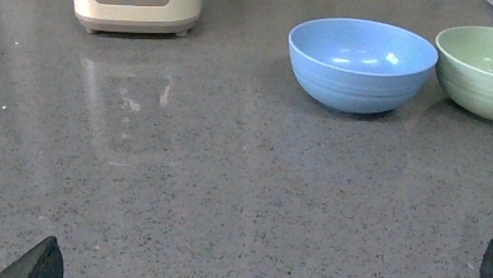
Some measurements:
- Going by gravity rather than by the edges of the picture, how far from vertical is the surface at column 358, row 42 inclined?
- 21°.
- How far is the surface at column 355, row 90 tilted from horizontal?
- 73°.
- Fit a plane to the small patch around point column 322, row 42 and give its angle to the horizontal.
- 68°.
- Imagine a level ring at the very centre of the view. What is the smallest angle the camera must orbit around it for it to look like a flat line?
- 31°.
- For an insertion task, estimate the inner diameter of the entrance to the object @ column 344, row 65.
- 12.5 cm.
